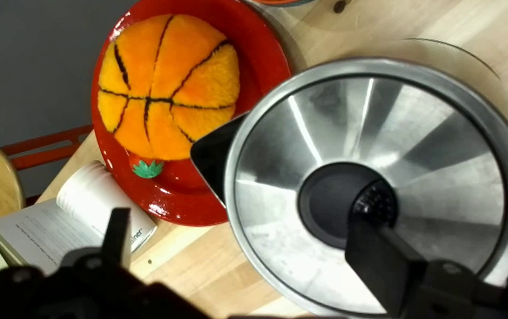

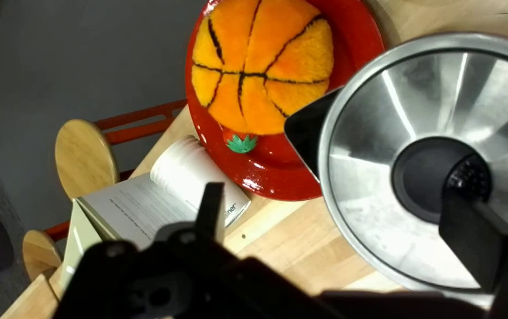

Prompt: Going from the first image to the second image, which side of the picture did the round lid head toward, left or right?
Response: right

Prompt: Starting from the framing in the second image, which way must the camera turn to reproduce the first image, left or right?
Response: right

